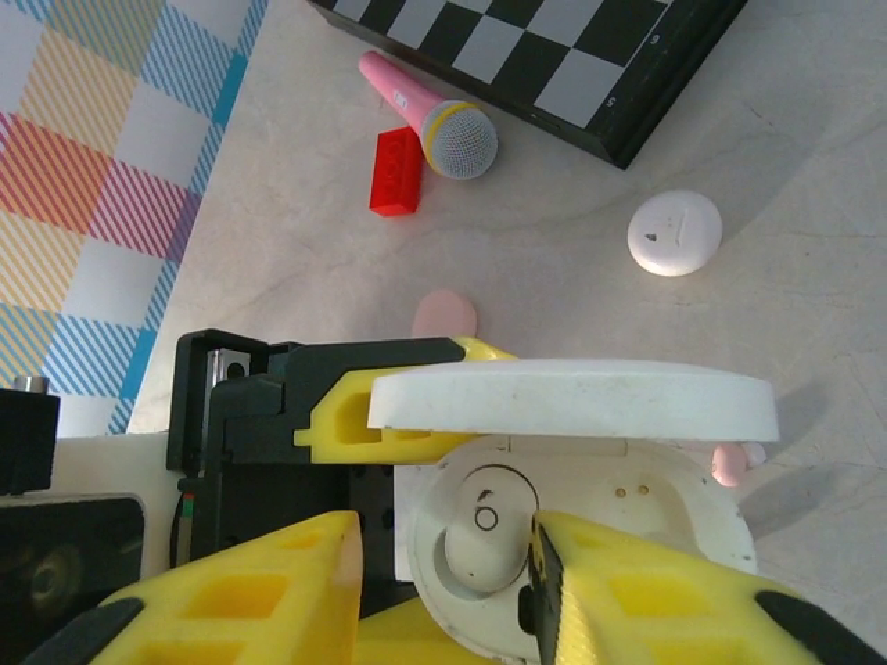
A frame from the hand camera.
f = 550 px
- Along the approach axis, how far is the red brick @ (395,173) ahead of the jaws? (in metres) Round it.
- 0.36 m more.
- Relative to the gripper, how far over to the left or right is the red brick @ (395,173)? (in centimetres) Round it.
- Looks like 3 cm left.
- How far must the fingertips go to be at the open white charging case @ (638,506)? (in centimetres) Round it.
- It measures 3 cm.
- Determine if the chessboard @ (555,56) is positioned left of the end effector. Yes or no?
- no
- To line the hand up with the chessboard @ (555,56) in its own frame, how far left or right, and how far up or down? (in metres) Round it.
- It's 0.07 m right and 0.08 m up.
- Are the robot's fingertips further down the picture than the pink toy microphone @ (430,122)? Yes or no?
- Yes.
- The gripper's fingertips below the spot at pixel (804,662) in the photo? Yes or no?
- No.
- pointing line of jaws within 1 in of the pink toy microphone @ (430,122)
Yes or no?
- no
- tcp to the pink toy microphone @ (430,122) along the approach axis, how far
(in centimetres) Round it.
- Around 33 cm to go.
